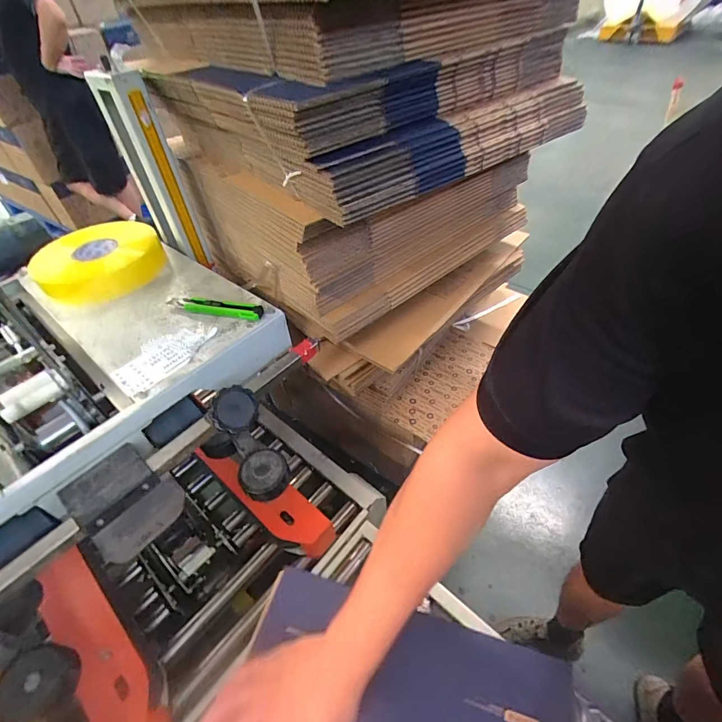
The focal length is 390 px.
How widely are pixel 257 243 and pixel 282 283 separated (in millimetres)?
82

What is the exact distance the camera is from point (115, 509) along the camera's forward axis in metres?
0.491

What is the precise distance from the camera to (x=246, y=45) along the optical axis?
52.7 cm

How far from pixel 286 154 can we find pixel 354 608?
536 mm

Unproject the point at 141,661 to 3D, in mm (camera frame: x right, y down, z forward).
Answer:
(-361, 494, 649)

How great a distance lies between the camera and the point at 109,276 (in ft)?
2.469

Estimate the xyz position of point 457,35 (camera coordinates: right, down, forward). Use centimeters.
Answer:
(14.7, -49.6, 60.2)

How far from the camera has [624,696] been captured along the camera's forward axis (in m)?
1.023

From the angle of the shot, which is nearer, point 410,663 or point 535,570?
point 410,663

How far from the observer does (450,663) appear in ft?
1.398

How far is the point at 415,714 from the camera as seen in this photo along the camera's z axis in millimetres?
400

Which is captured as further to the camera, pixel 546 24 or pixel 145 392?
pixel 546 24

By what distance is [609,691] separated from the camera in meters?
1.027

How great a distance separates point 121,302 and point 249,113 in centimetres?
38.9

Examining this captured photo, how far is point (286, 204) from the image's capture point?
1.889ft

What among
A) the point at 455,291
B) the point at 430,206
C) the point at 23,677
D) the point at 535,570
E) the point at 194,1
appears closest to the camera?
the point at 23,677

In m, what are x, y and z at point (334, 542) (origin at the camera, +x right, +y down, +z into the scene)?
(-0.054, 0.374, 0.810)

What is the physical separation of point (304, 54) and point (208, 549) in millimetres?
880

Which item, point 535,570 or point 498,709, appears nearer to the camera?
point 498,709

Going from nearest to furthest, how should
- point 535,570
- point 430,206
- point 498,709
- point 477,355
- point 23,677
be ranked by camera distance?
point 498,709
point 23,677
point 430,206
point 477,355
point 535,570

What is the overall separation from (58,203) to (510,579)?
9.073 feet

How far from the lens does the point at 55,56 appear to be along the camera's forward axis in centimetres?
152.3

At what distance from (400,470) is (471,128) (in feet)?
2.902
